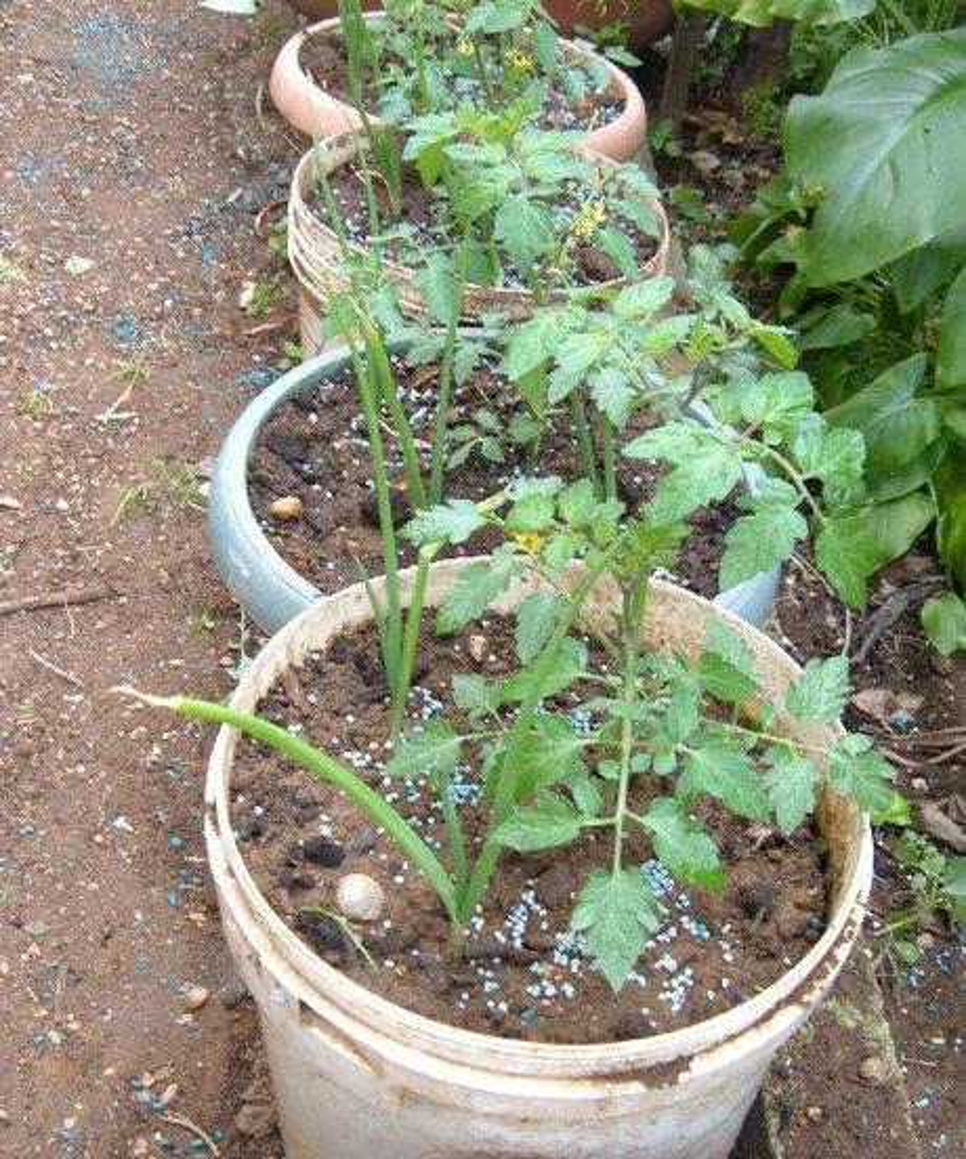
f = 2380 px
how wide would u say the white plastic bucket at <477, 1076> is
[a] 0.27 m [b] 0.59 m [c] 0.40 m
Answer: [a]
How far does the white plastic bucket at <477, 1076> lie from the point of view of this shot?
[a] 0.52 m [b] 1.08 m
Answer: [b]
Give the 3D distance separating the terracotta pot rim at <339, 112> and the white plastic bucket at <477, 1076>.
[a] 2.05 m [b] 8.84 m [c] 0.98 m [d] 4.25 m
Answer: [c]
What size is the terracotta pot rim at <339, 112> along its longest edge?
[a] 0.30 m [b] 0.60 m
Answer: [a]
